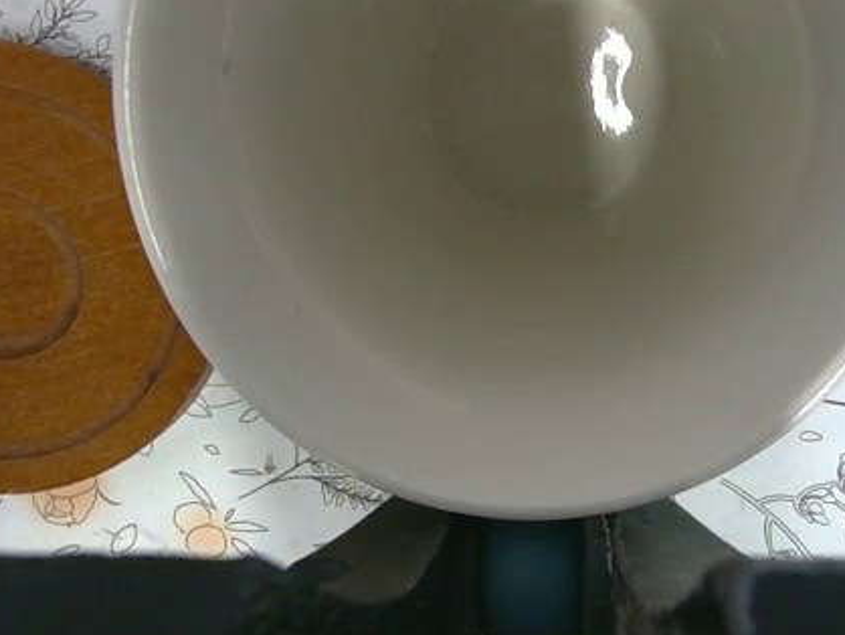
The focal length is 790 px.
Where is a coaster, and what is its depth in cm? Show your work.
Pixel: (41, 358)
Edge pixels: (45, 55), (45, 488)
Size in pixels = 488 - 55 = 433 px
True size ≈ 10.4 cm
Distance from the camera = focal length · true size / size in pixels = 790 · 10.4 / 433 = 19.0 cm
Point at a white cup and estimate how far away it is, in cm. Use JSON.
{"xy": [532, 140], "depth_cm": 14.7}
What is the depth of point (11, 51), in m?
0.179
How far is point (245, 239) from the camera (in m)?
0.090
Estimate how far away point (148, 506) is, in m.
0.209
